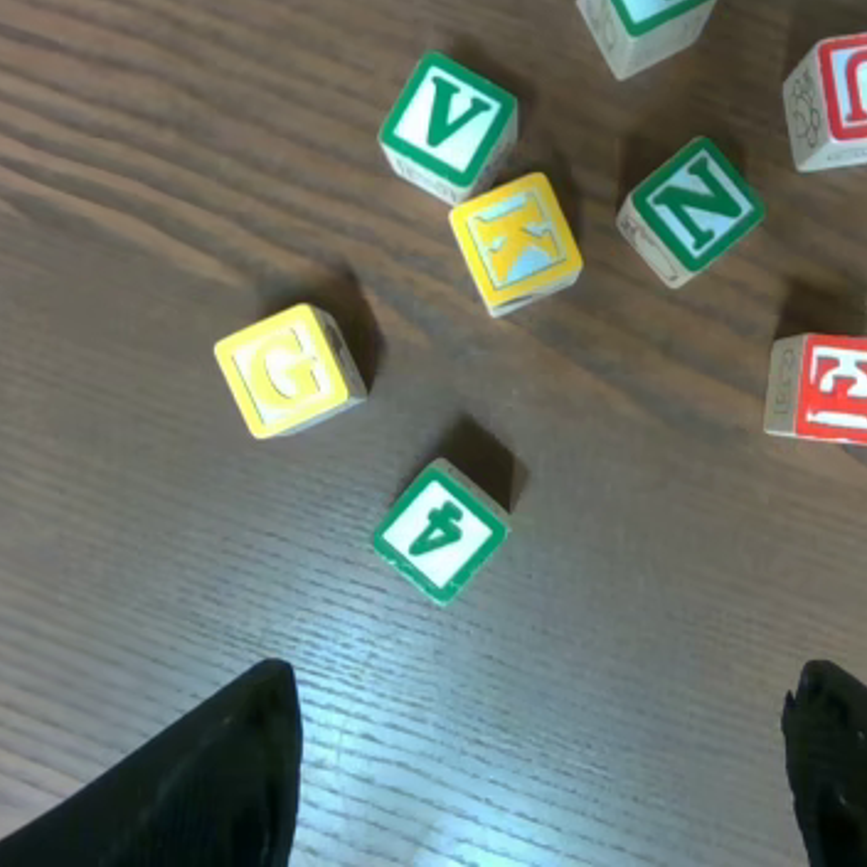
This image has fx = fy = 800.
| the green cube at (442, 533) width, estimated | 0.03 metres |
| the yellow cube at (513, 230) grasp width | 0.03 metres |
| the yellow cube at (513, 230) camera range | 0.23 metres |
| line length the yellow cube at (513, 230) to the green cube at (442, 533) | 0.09 metres |
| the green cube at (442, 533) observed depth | 0.23 metres |
